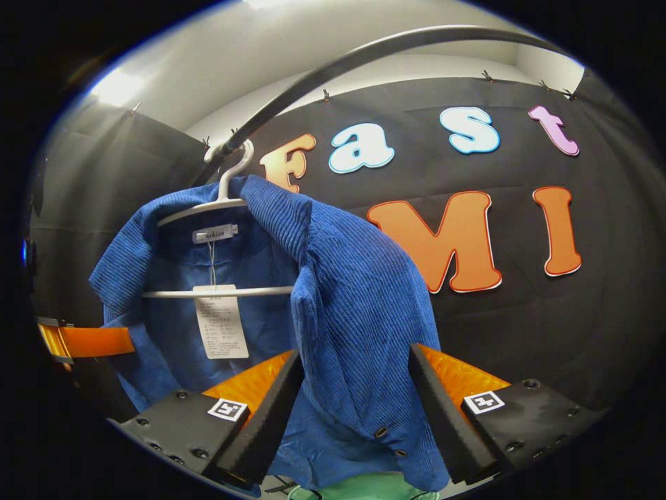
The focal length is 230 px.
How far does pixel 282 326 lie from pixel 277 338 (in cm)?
1.8

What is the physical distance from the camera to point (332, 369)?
175 mm

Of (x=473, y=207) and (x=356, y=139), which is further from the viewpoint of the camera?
(x=356, y=139)

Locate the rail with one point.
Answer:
(354, 58)

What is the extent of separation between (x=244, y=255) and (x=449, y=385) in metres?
0.237

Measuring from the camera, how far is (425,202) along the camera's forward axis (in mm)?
609

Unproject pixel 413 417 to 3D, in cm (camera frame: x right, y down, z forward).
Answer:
(9.4, 23.7, 18.8)

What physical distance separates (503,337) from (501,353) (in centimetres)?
6.7

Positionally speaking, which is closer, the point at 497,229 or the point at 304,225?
the point at 304,225

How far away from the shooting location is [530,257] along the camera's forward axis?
0.470 meters

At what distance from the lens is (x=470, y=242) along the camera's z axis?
55.1cm

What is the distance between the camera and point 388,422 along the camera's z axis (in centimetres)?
20.0

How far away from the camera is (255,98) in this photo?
1.082 meters

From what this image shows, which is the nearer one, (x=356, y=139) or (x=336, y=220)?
(x=336, y=220)

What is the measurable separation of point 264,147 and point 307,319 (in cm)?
97.5

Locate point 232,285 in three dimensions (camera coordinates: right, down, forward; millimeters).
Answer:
(-113, 44, 231)

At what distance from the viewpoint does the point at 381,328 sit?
0.200m

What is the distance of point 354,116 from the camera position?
2.428 feet
